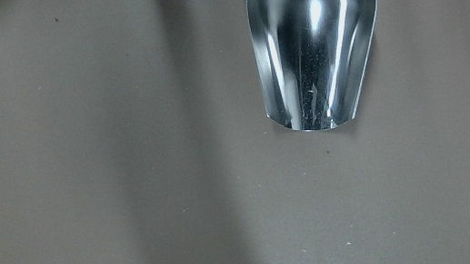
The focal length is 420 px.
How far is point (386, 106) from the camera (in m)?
0.353
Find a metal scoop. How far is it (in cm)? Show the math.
Pixel: (311, 35)
Edges: (248, 15), (375, 15)
Size in pixels = 375 - 248 = 127 px
Real size ≈ 9.5 cm
Distance from the camera = focal length × real size / size in pixels = 420 × 9.5 / 127 = 31.4 cm
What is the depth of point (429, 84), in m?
0.352
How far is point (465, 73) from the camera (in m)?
0.352
